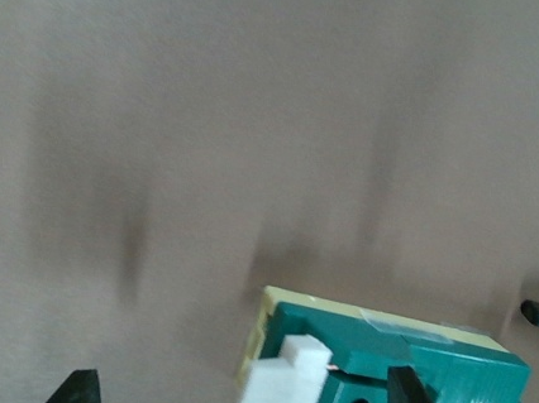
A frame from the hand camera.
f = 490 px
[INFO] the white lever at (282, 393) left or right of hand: Right
